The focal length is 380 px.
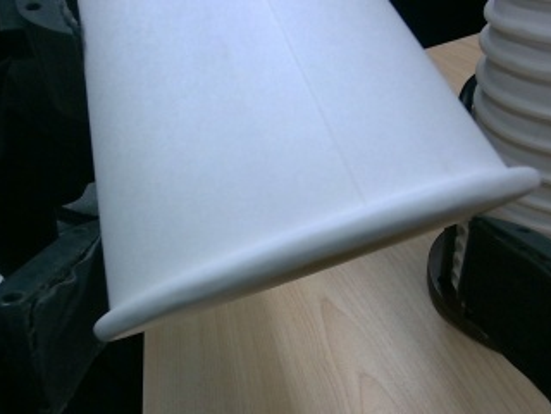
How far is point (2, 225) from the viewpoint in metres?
0.37

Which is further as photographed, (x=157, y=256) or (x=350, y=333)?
(x=350, y=333)

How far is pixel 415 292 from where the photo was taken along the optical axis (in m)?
0.25

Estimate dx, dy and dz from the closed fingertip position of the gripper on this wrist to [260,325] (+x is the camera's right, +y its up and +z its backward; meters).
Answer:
(-0.014, -0.072, -0.136)

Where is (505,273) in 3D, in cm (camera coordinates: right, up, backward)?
(4.4, -1.3, -7.3)

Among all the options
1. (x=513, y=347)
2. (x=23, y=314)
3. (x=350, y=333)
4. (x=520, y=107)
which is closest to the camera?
(x=23, y=314)

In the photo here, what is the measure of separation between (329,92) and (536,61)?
11.2 cm

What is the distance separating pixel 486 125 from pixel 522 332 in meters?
0.11

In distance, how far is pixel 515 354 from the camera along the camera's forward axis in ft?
0.25

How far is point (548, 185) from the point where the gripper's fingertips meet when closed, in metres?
0.11

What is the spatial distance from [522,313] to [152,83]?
7.8 centimetres

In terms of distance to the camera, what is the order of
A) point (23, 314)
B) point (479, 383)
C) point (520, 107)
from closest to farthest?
point (23, 314)
point (520, 107)
point (479, 383)

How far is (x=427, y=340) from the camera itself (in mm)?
223

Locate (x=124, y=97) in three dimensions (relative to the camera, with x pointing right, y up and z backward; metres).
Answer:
(-0.025, 0.018, -0.062)

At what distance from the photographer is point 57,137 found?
0.873 feet

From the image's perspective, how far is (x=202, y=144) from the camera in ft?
0.18

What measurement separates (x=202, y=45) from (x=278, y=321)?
0.703 feet

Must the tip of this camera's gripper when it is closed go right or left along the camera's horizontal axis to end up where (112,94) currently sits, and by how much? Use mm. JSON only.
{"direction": "left", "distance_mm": 32}

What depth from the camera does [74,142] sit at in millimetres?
272

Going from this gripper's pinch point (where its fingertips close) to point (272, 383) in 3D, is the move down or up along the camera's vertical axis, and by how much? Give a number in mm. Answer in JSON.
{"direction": "down", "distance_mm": 96}

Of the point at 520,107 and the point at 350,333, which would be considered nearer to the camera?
the point at 520,107

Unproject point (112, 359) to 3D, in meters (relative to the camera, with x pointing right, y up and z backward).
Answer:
(-0.122, -0.114, -0.275)

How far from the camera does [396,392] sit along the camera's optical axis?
20.3 centimetres

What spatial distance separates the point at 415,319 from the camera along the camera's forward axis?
23.4 cm

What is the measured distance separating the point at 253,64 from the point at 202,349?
0.22m
